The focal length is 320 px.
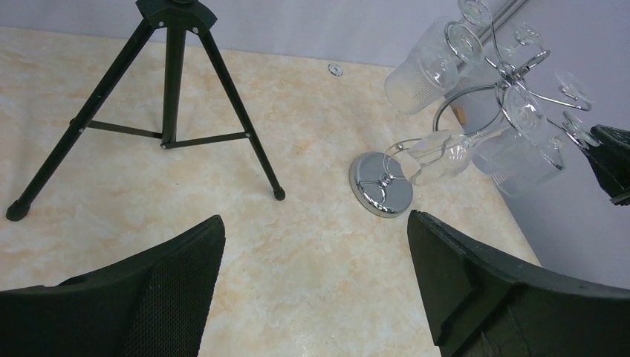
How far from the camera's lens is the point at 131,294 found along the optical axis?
0.243ft

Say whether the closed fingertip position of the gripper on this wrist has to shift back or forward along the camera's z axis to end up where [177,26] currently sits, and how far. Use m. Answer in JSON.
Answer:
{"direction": "forward", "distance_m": 0.159}

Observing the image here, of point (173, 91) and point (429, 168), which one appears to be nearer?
point (173, 91)

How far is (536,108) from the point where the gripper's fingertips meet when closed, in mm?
327

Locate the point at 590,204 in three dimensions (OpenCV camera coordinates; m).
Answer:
(0.633, 0.062, 0.744)

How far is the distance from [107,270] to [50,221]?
429 millimetres

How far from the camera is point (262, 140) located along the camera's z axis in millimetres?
606

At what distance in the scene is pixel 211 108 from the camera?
590mm

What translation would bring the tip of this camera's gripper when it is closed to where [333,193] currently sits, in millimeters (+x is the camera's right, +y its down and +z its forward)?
(25, 10, 466)

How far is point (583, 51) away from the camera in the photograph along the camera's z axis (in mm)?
726

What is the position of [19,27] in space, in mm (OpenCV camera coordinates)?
(-479, -240, 508)

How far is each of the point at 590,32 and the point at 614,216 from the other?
0.415 meters

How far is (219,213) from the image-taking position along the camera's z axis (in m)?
0.503

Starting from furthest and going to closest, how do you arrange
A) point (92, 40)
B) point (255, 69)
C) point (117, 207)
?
point (255, 69)
point (92, 40)
point (117, 207)

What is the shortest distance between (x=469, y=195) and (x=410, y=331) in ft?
1.279

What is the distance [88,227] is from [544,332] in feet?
1.643

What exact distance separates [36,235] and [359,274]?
1.513 ft

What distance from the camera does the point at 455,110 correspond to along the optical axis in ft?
3.290

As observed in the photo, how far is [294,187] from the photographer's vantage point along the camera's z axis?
0.585m

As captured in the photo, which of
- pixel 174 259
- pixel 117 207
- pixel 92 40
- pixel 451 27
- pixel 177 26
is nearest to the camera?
pixel 174 259

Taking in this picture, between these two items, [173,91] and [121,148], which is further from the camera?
[121,148]

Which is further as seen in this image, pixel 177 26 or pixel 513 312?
pixel 177 26

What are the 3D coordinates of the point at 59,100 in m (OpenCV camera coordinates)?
(-0.394, -0.118, 0.480)

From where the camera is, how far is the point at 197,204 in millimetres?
495

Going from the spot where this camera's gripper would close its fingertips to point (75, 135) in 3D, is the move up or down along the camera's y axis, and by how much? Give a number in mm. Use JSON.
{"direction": "up", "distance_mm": 66}

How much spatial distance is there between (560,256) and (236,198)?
814 millimetres

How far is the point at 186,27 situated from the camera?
31.2 centimetres
